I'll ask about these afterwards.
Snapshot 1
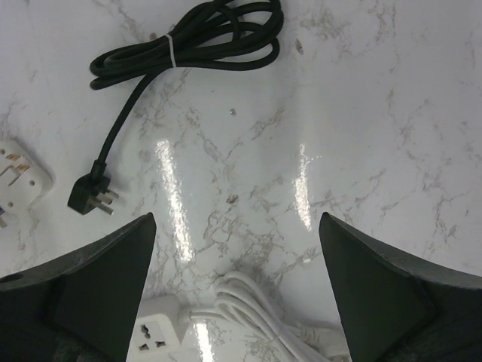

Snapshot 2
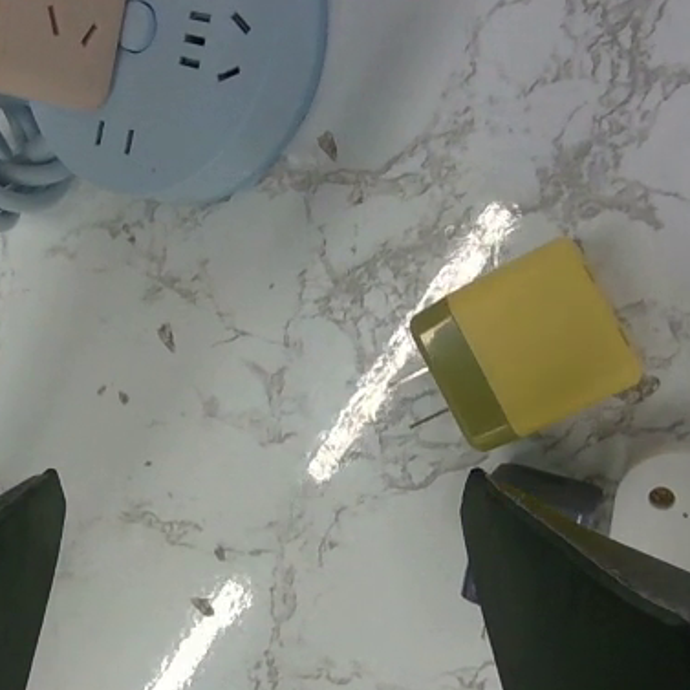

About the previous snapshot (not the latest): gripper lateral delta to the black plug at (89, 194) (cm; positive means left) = +13.4
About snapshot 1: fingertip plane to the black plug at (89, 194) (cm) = 8.4
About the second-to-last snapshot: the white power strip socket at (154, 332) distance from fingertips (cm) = 22.0
